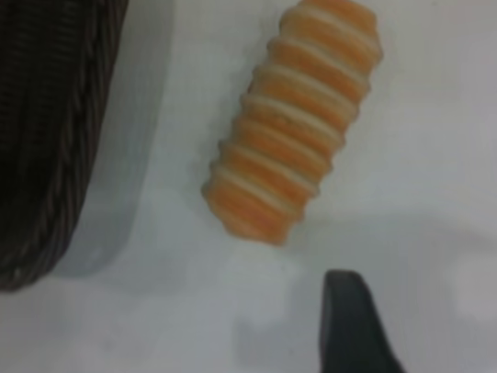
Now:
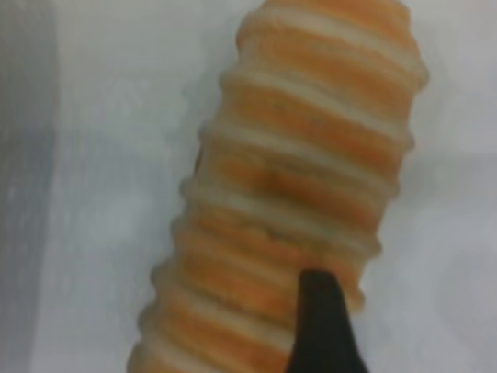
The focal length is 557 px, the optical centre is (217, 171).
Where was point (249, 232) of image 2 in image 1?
[277, 120]
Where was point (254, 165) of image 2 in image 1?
[284, 86]
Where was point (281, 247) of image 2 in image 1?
[293, 128]
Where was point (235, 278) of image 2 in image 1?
[267, 142]
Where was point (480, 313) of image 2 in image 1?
[400, 192]
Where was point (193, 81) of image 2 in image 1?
[250, 46]
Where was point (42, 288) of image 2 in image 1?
[152, 155]
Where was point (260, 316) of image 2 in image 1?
[278, 161]
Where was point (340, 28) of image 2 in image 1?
[336, 20]
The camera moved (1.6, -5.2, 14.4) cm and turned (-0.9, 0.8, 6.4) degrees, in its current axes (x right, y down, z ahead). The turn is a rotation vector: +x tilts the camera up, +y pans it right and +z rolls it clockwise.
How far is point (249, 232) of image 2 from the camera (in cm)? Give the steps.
Match in image 1: (277, 120)
Lens distortion: small
Corrected for the turn = (277, 120) rotated by (0.9, -0.8, -6.4) degrees = (263, 105)
Disparity in y = 105 - 232 = -127 px
Pixels from centre = 105 - 171 = -66 px
Depth = (focal length × move down - pixels from centre × move ahead) / disparity = (557 × (-5.2) - (-66) × 14.4) / (-127) = (-2896.4 - (-950.4)) / (-127) = -1946 / (-127) = 15.3 cm
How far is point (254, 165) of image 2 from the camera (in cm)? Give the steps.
Match in image 1: (284, 86)
Lens distortion: small
Corrected for the turn = (284, 86) rotated by (0.9, -0.8, -6.4) degrees = (266, 71)
Disparity in y = 71 - 165 = -94 px
Pixels from centre = 71 - 171 = -100 px
Depth = (focal length × move down - pixels from centre × move ahead) / disparity = (557 × (-5.2) - (-100) × 14.4) / (-94) = (-2896.4 - (-1440)) / (-94) = -1456.4 / (-94) = 15.5 cm
